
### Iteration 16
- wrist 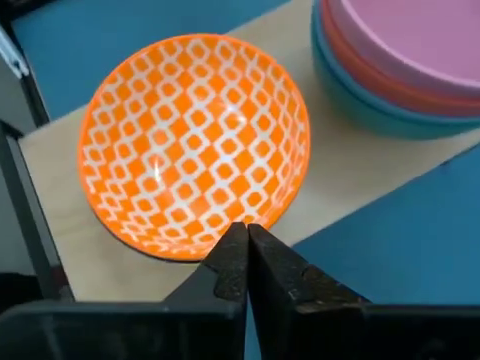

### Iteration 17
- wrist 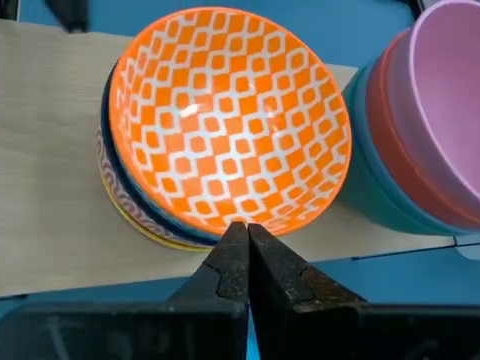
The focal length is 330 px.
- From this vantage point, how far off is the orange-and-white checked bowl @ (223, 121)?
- 20.9 centimetres
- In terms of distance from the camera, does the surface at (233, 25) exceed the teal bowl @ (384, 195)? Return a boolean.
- False
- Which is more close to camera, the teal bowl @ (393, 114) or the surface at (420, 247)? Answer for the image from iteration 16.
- The teal bowl @ (393, 114)
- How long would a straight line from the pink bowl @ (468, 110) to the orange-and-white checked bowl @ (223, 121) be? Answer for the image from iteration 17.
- 21.5 centimetres
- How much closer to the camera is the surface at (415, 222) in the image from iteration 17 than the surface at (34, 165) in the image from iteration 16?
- 4.5 centimetres
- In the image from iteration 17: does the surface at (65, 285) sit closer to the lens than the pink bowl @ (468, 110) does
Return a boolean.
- True
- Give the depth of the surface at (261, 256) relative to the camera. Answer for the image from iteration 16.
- 7.9 centimetres
